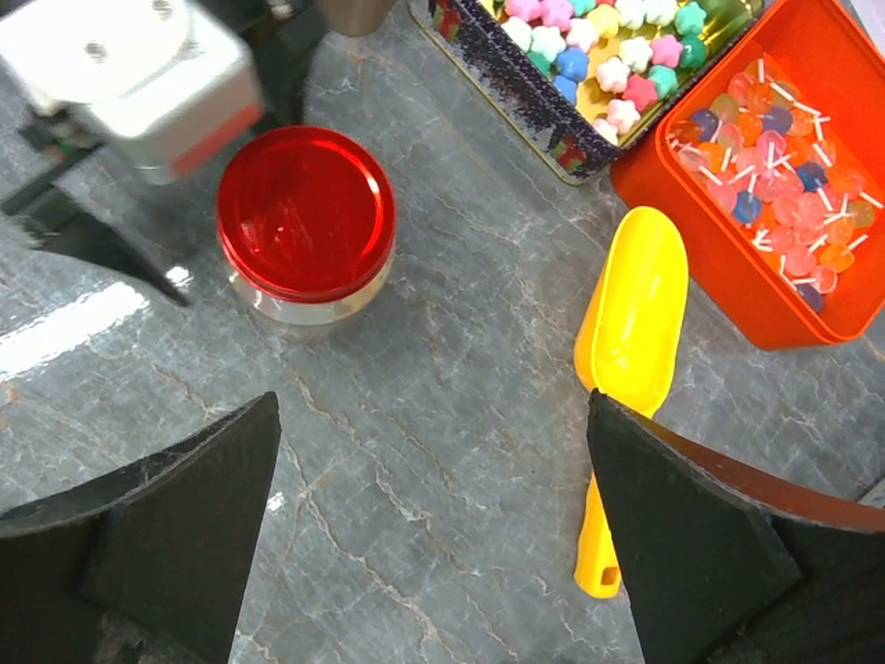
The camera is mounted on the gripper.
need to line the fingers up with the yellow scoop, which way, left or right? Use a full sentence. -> Horizontally, the yellow scoop is offset from the gripper to the right.
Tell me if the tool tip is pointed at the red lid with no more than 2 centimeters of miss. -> no
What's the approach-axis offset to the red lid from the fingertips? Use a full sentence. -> The forward offset of the red lid from the gripper's fingertips along the tool axis is 8.4 centimeters.
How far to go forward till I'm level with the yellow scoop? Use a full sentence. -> Along the gripper's pointing direction, the yellow scoop lies ahead of the fingertips by 12.0 centimeters.
